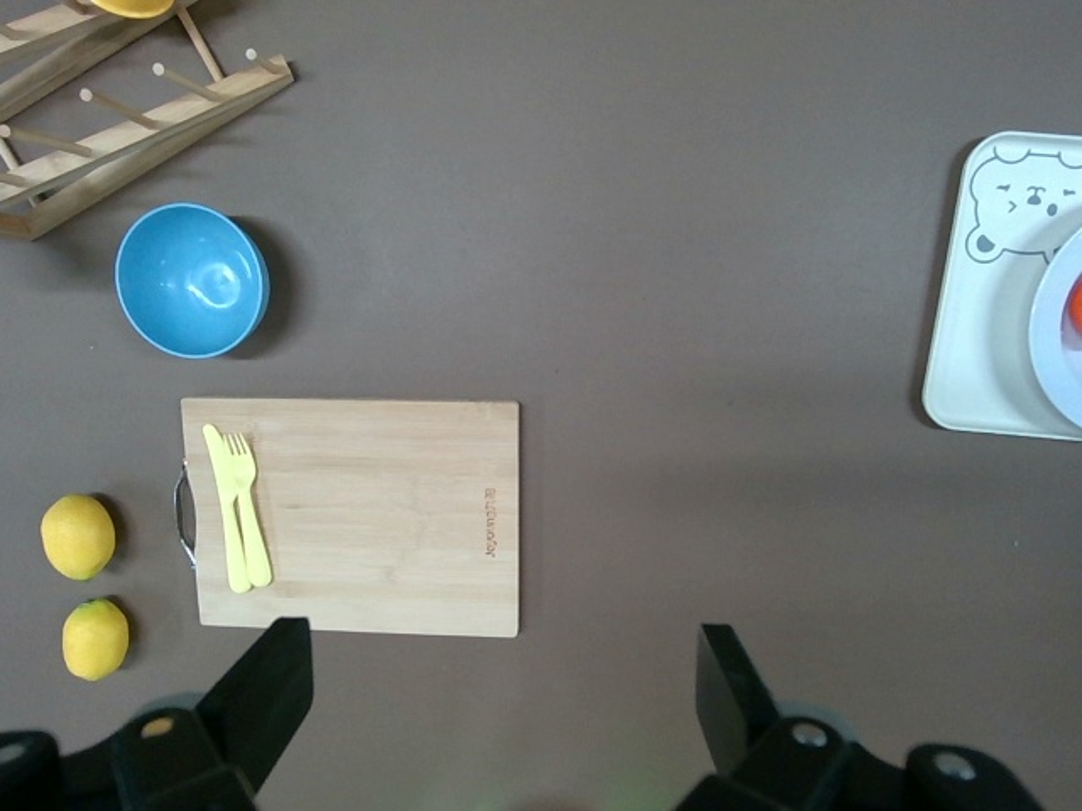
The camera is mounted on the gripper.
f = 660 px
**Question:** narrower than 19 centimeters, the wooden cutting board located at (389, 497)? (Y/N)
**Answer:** N.

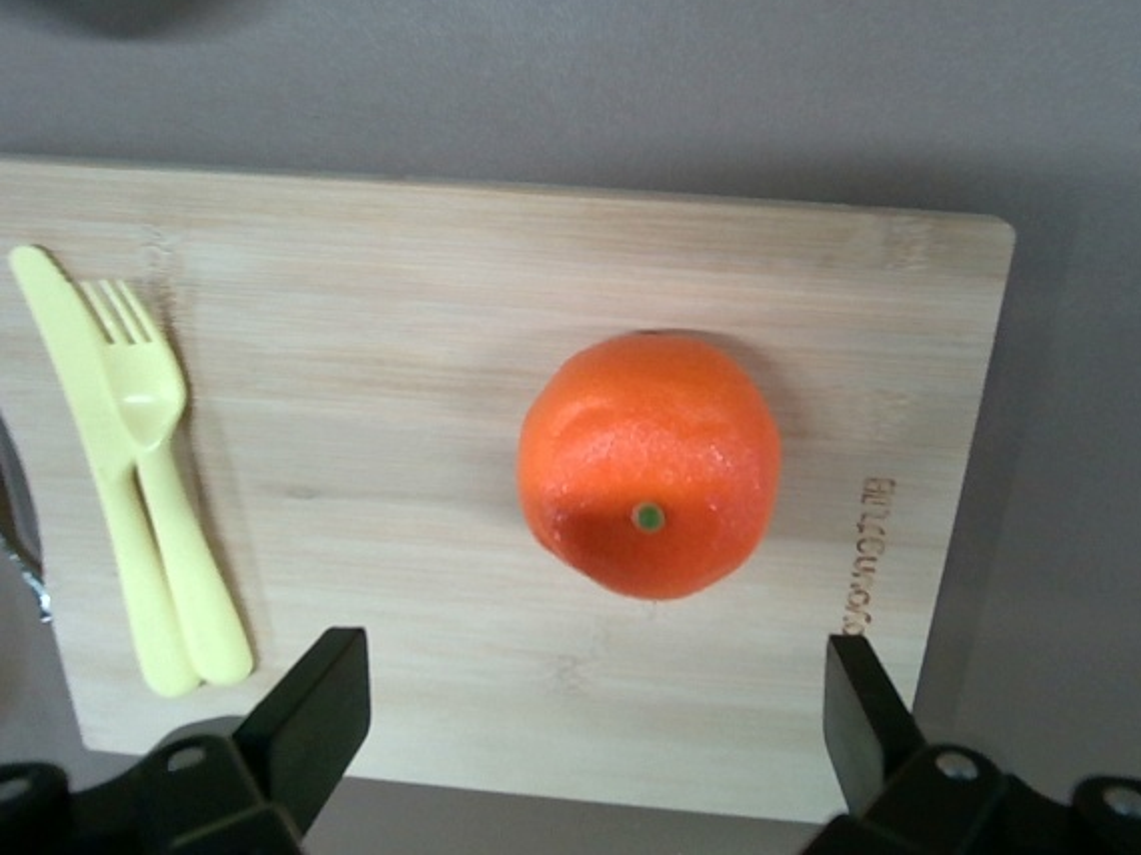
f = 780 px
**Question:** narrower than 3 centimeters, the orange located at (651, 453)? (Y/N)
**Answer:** N.

